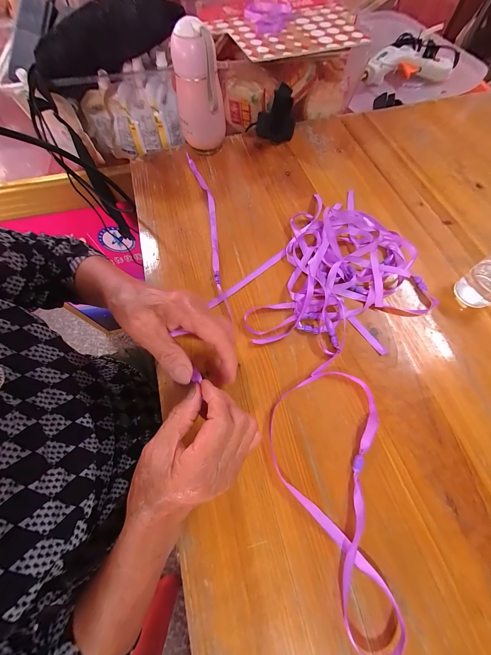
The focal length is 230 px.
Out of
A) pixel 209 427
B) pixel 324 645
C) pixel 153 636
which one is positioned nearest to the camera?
pixel 209 427

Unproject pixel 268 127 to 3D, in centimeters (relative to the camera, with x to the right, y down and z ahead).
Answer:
(4.4, -38.7, 45.2)

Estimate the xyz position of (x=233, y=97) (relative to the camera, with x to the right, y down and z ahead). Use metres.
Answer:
(-0.024, -0.455, 0.463)

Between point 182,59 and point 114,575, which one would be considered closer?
point 114,575

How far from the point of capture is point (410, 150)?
437 mm

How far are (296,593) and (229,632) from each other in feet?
0.207

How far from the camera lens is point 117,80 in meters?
0.387

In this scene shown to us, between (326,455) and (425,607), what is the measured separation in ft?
0.431

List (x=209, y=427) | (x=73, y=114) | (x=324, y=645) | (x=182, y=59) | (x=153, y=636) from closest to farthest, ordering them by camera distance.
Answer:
(x=209, y=427) → (x=324, y=645) → (x=182, y=59) → (x=73, y=114) → (x=153, y=636)

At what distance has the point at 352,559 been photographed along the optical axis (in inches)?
8.23

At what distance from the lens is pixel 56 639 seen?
0.622 ft

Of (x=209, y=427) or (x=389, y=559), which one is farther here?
(x=389, y=559)

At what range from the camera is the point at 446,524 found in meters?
0.218

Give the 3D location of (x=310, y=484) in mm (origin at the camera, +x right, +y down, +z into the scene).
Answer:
(65, 157, 234)

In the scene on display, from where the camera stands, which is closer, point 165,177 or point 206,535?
point 206,535

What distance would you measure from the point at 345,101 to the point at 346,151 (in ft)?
0.548

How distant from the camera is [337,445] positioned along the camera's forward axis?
247 mm

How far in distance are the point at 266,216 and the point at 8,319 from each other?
348 millimetres

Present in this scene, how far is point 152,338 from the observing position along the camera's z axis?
0.190m

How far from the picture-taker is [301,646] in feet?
0.624

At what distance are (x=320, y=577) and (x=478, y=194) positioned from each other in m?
0.581

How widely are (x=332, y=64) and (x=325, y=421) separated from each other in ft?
1.979

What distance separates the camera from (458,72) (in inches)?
23.45
